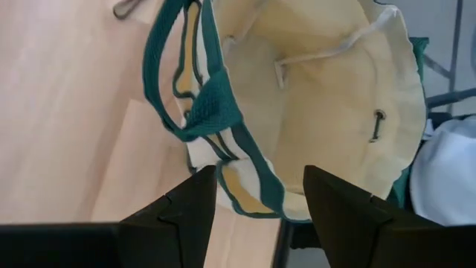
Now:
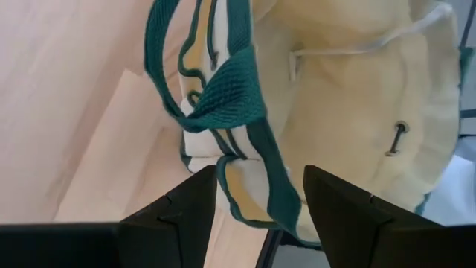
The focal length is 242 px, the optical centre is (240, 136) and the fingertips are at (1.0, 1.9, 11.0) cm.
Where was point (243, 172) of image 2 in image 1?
[237, 172]
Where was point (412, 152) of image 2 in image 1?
[391, 136]
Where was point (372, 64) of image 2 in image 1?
[346, 63]
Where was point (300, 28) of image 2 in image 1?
[280, 40]
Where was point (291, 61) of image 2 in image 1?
[277, 70]
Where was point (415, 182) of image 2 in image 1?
[396, 162]
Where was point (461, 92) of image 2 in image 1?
[421, 77]
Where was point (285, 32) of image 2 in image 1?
[268, 45]
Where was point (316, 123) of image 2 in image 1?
[308, 123]
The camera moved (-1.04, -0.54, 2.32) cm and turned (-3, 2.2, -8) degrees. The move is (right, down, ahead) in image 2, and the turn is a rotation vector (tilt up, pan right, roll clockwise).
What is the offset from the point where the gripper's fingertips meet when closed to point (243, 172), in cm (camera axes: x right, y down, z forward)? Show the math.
Same point in image 1: (237, 172)
Lens distortion: small
Without the rotation = (237, 172) rotated by (3, -2.2, 8) degrees = (224, 158)
Disparity in x = 224 - 243 = -19 px
Pixels from centre = 224 - 240 = -16 px
Depth = (focal length * move right - pixels from centre * move ahead) / disparity = (242 * (-1.04) - (-16) * 2.32) / (-19) = (-251.68 - (-37.12)) / (-19) = -214.56 / (-19) = 11.3 cm
Right of the camera = (x - centre x) * depth / focal length = (243 - 240) * 11.3 / 242 = 0.1 cm
Down from the camera = (y - centre y) * depth / focal length = (172 - 136) * 11.3 / 242 = 1.7 cm
From the fingertips = (right, down, depth) - fingertips = (0.1, 1.7, 11.3) - (1.0, 1.9, 11.0) = (-0.9, -0.2, 0.3) cm
Between the fingers? yes
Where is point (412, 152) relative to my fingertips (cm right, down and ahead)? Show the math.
Same point in image 1: (391, 136)
Lens distortion: small
Without the rotation = (391, 136) rotated by (3, -2.2, 8) degrees = (378, 143)
Disparity in x = 378 - 412 = -34 px
Pixels from centre = 378 - 240 = 138 px
Depth = (focal length * move right - pixels from centre * move ahead) / disparity = (242 * (-1.04) - 138 * 2.32) / (-34) = (-251.68 - 320.16) / (-34) = -571.84 / (-34) = 16.8 cm
Right of the camera ~ 12.1 cm
Down from the camera ~ 1.2 cm
From the fingertips = (right, down, depth) - fingertips = (12.1, 1.2, 16.8) - (1.0, 1.9, 11.0) = (11.1, -0.7, 5.8) cm
Between the fingers? no
